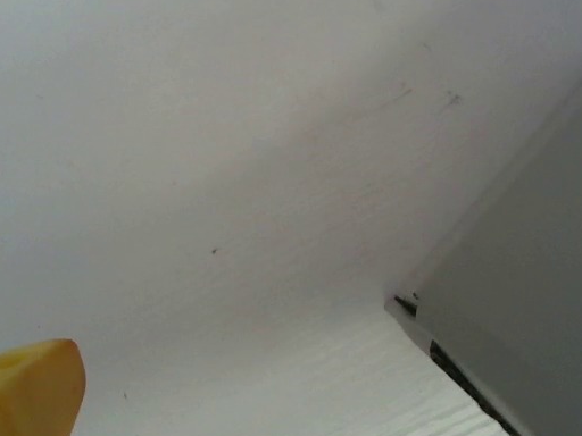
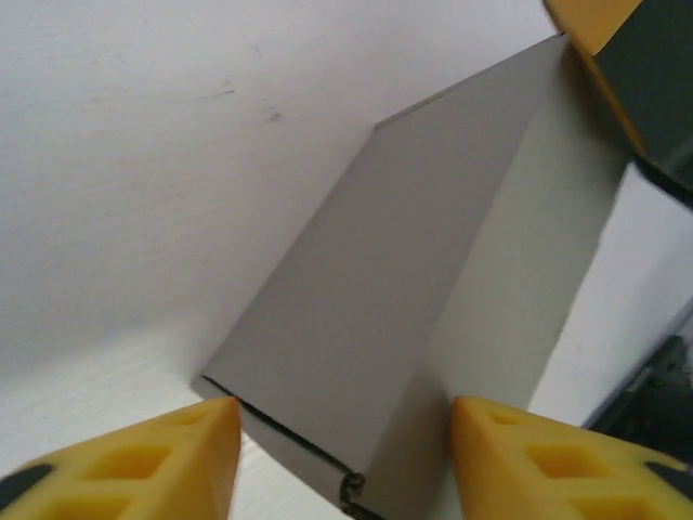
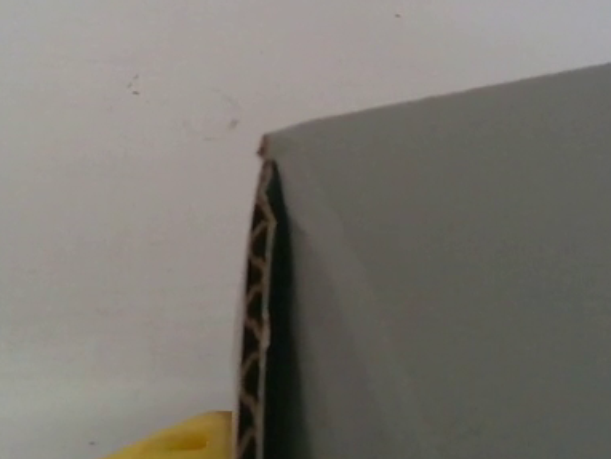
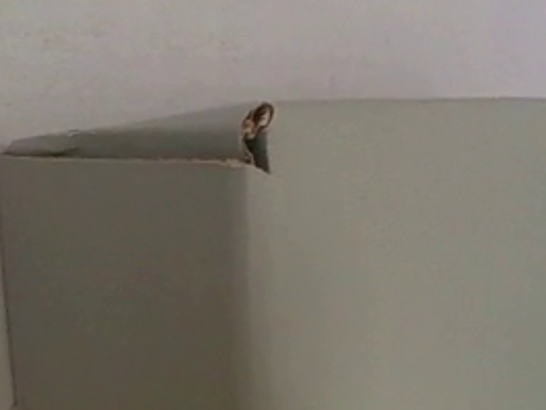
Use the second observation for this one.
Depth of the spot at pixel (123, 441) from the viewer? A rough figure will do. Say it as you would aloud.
three inches
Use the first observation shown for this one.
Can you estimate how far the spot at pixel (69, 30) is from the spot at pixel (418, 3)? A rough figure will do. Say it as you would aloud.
seven inches
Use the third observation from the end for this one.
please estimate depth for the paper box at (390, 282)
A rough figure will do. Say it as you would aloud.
four inches
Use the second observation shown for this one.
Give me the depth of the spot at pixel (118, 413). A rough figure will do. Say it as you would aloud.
six inches
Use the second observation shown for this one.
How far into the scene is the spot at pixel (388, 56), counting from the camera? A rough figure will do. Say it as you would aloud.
nine inches
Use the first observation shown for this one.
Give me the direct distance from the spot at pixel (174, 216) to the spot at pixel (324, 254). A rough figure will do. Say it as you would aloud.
three inches
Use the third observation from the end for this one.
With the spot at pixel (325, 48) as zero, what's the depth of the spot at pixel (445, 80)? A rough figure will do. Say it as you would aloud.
two inches
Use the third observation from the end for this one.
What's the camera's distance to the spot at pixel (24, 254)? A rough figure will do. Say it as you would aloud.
five inches
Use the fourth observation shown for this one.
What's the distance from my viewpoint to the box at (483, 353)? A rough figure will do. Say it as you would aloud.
four inches
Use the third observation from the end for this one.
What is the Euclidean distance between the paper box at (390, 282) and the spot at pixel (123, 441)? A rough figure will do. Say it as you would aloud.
three inches
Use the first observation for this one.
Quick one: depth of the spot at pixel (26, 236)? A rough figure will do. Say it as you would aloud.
eight inches
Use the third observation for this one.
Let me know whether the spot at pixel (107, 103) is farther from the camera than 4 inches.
yes
